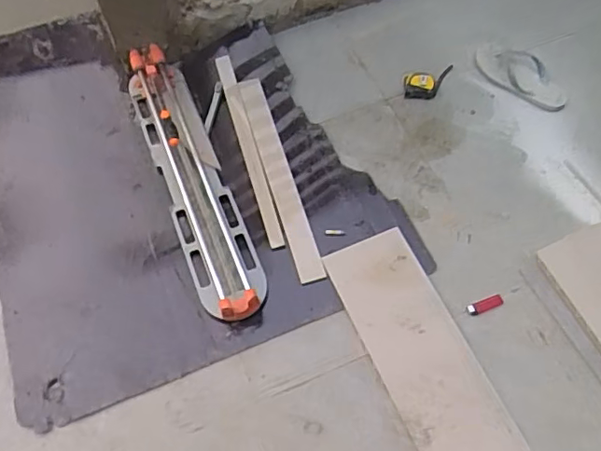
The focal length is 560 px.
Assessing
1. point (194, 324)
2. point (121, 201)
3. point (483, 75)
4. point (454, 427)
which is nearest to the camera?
point (454, 427)

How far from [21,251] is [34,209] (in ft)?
0.35

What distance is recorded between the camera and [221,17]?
4.843 ft

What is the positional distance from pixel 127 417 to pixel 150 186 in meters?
0.52

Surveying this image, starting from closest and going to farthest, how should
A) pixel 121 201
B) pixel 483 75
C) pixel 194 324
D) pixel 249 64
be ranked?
1. pixel 194 324
2. pixel 121 201
3. pixel 483 75
4. pixel 249 64

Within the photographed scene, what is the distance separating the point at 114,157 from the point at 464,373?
935 mm

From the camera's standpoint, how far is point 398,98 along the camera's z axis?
144.3 cm

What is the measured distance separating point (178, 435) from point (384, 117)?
2.922ft

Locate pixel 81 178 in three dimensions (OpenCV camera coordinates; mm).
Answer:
(-522, -112, 1347)

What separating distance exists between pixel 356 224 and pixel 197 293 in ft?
1.27

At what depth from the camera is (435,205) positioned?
1.32 meters

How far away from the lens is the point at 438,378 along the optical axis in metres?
1.12

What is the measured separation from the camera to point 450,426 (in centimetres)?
106.6

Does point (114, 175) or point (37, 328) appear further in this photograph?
point (114, 175)

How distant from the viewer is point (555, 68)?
1.50 metres

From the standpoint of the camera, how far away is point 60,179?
134.8cm

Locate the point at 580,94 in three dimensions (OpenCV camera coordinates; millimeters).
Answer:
(728, -340, 1465)

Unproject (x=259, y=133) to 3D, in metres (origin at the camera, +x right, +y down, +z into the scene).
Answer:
(-0.141, -0.319, 1.959)

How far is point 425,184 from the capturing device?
1348 mm

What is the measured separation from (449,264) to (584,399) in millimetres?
371

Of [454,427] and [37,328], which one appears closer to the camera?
[454,427]

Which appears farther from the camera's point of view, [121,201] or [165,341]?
[121,201]

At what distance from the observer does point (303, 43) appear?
1.62 m
